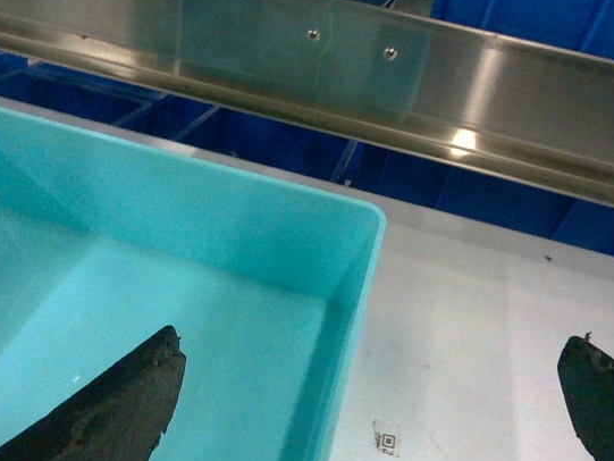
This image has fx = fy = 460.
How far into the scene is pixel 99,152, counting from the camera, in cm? 31.8cm
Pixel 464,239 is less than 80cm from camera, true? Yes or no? Yes
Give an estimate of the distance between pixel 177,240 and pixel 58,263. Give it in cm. 9.3cm
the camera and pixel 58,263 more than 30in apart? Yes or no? No
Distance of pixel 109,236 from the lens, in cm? 37.3cm
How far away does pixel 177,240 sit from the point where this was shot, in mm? 352mm
